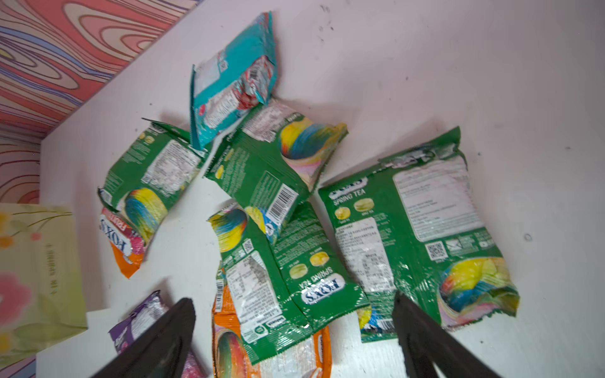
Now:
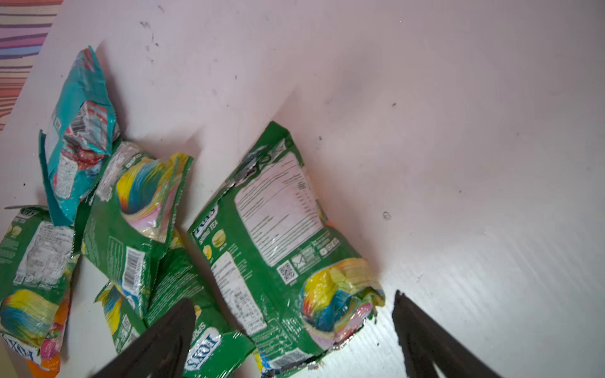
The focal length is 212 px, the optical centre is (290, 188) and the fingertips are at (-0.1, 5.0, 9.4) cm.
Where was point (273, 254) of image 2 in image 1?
[427, 232]
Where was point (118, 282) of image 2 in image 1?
[263, 209]
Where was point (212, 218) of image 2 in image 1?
[358, 187]
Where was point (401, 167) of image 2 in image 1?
[558, 202]
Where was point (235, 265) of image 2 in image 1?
[378, 231]
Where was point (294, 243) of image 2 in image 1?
[454, 229]
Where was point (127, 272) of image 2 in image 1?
[276, 204]
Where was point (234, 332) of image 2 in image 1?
[356, 285]
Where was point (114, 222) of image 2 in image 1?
[273, 161]
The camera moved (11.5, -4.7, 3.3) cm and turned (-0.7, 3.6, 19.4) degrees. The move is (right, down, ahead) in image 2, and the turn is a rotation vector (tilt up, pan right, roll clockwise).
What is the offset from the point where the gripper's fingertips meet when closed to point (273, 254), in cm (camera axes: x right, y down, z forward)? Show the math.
Match in image 1: (427, 232)
Lens distortion: small
Without the rotation = (427, 232) rotated by (0.7, -3.6, -19.4) degrees = (415, 184)
Disparity in x = 415 - 273 = 142 px
Pixels from centre = 415 - 290 = 125 px
Depth = (focal length * move right - pixels from centre * move ahead) / disparity = (212 * 11.5 - 125 * 3.3) / 142 = (2438 - 412.5) / 142 = 2025.5 / 142 = 14.3 cm
Right of the camera ~ -1.1 cm
Down from the camera ~ 4.1 cm
Offset = (right, down, depth) - fingertips = (-1.1, 4.1, 14.3) - (-0.1, 5.0, 9.4) = (-1.0, -0.9, 4.9) cm
Between the fingers? no
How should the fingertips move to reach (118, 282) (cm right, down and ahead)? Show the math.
Match in image 1: (263, 209)
Lens distortion: small
Without the rotation = (263, 209) rotated by (0.7, -3.6, -19.4) degrees = (258, 217)
Disparity in x = 258 - 118 = 140 px
Pixels from centre = 258 - 290 = -32 px
Depth = (focal length * move right - pixels from centre * move ahead) / disparity = (212 * 11.5 - (-32) * 3.3) / 140 = (2438 - (-105.6)) / 140 = 2543.6 / 140 = 18.2 cm
Right of the camera ~ -14.7 cm
Down from the camera ~ 7.5 cm
Offset = (right, down, depth) - fingertips = (-14.7, 7.5, 18.2) - (-0.1, 5.0, 9.4) = (-14.6, 2.5, 8.8) cm
Between the fingers? no
